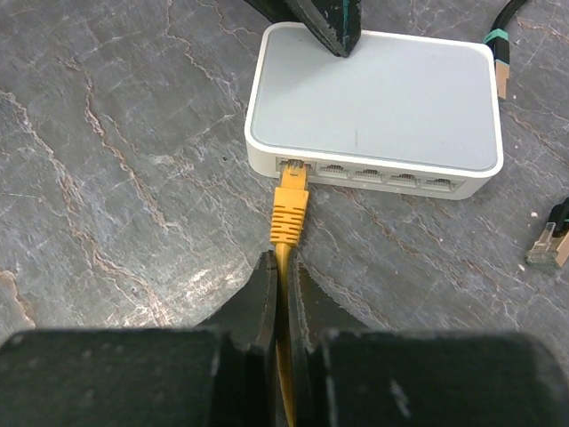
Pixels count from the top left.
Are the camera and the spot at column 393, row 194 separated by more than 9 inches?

no

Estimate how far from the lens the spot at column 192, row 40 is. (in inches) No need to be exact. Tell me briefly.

8 inches from the camera.

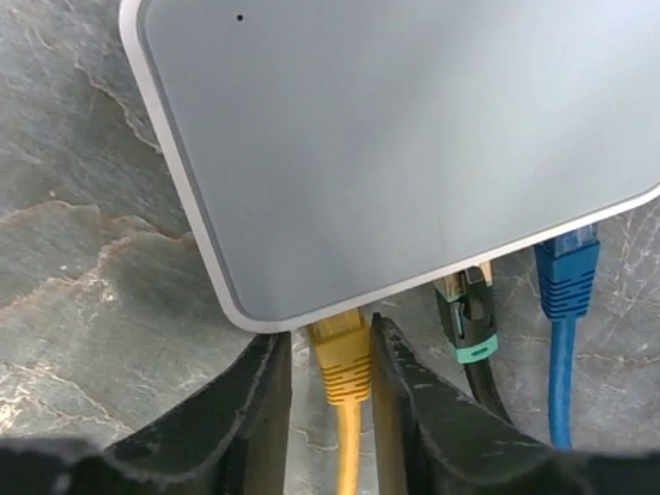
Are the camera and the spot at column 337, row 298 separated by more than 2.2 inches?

yes

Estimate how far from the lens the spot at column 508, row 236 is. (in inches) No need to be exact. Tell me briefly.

5 inches from the camera.

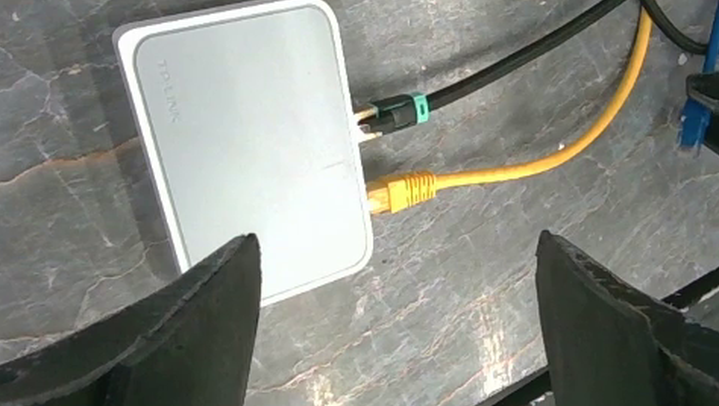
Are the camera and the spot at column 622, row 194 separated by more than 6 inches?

yes

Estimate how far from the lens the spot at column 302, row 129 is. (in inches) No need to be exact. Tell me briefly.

9 inches from the camera.

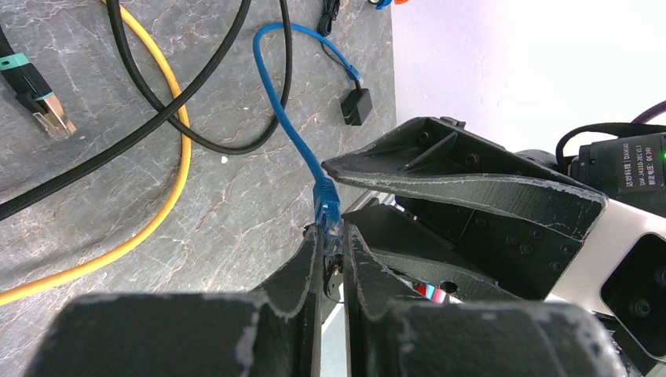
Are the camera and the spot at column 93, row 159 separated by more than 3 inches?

yes

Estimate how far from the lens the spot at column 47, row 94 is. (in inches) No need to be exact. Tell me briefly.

7 inches from the camera.

